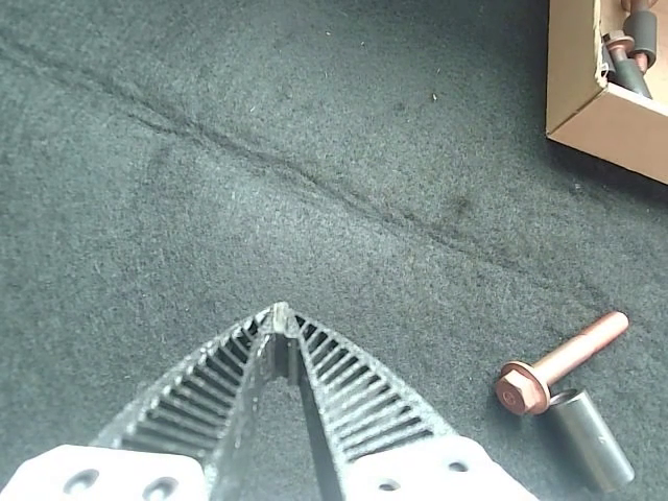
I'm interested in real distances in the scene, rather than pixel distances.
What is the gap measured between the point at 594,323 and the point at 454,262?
64 millimetres

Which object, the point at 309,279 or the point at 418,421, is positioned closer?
the point at 418,421

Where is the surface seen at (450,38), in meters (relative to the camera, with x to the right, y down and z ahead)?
(0.064, -0.106, 0.243)

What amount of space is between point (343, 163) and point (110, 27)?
110 mm

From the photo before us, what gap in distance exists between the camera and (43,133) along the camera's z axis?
17.1cm

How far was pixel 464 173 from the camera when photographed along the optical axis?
8.37 inches

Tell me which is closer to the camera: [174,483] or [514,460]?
[174,483]

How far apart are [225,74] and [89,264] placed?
9.5 cm

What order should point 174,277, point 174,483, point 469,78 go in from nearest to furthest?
1. point 174,483
2. point 174,277
3. point 469,78

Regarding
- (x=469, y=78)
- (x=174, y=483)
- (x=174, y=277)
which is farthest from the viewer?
(x=469, y=78)

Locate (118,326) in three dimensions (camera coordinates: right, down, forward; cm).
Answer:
(-6.8, 2.7, 15.6)

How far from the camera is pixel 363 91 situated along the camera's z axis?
216mm

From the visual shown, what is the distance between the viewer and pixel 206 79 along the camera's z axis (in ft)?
0.645

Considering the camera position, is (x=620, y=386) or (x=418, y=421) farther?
(x=620, y=386)

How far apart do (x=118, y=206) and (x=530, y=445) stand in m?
0.174

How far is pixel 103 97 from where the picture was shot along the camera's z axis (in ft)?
0.593

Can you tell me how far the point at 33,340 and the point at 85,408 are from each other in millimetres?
27

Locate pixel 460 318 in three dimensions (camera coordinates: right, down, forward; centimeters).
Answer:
(5.4, 2.9, 18.9)

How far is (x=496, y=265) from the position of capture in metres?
0.200

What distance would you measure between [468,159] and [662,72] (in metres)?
0.164

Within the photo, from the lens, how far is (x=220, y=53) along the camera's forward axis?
0.203m

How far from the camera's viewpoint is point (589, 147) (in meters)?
0.236

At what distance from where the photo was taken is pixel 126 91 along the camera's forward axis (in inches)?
7.26
